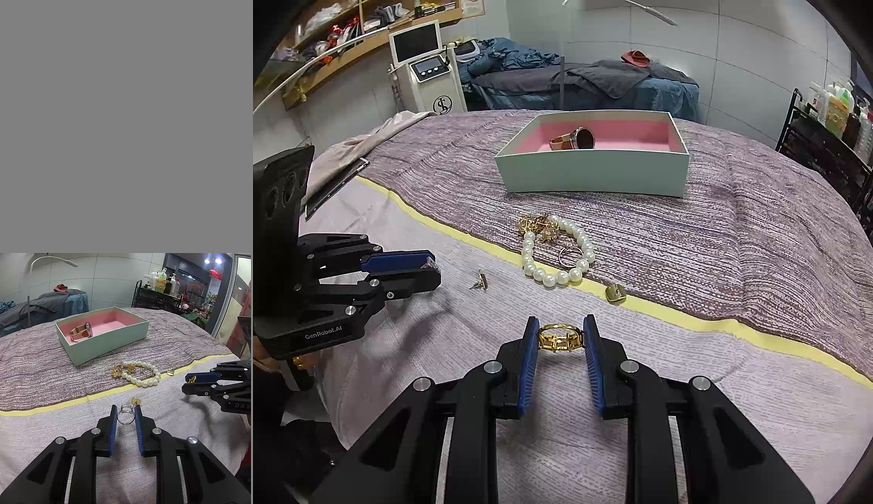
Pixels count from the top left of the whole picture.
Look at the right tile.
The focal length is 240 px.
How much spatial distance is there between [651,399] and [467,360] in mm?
115

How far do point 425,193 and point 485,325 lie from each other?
0.25m

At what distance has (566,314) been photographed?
0.496 feet

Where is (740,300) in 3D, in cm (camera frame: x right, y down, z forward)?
(12.4, 2.7, 13.0)

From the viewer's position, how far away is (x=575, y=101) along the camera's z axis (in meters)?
0.79

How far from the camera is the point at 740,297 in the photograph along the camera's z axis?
0.13m

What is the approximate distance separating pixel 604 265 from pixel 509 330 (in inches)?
3.22

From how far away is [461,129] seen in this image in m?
0.46

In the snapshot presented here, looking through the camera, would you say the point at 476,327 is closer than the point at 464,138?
Yes

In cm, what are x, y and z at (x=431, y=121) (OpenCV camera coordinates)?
(-40.9, -43.5, 56.4)

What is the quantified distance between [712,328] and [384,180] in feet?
1.73

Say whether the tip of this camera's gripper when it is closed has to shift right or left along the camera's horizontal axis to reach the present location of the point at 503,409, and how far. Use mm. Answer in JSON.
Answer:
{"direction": "left", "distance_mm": 20}

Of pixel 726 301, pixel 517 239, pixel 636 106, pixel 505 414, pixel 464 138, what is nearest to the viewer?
pixel 505 414

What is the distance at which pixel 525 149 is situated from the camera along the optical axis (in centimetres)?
29.2

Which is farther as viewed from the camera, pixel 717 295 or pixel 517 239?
pixel 517 239

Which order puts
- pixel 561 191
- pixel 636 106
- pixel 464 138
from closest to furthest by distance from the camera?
pixel 561 191 < pixel 464 138 < pixel 636 106

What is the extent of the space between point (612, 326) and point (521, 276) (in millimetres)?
77

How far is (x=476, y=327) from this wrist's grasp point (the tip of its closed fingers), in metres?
0.06

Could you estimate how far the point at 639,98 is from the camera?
0.69 m

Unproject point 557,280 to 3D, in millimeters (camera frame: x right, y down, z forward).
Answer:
(-4, 13, 167)

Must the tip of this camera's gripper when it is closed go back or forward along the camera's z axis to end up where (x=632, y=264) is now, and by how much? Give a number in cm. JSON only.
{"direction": "forward", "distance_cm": 4.1}

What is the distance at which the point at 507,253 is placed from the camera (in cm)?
19.9

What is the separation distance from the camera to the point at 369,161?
0.45m

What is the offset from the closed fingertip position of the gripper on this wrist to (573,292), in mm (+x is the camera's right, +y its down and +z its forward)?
(6, -15, 34)

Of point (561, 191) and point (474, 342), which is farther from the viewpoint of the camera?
point (561, 191)

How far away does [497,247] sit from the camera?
205mm

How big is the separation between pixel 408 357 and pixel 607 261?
167 mm
